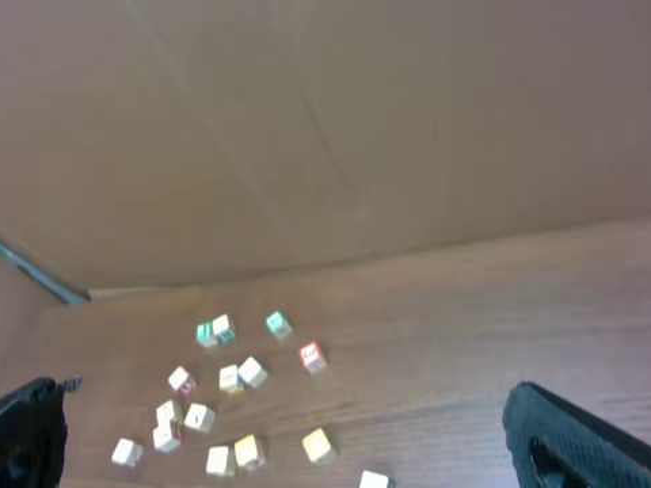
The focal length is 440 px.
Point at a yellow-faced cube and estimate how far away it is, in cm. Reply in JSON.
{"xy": [316, 442], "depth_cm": 56.5}
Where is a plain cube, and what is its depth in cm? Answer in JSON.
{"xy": [252, 373], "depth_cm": 67.7}
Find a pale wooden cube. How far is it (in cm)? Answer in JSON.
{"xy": [220, 461], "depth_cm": 60.7}
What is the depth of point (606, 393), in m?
0.49
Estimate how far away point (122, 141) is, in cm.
66.3
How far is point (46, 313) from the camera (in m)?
1.10
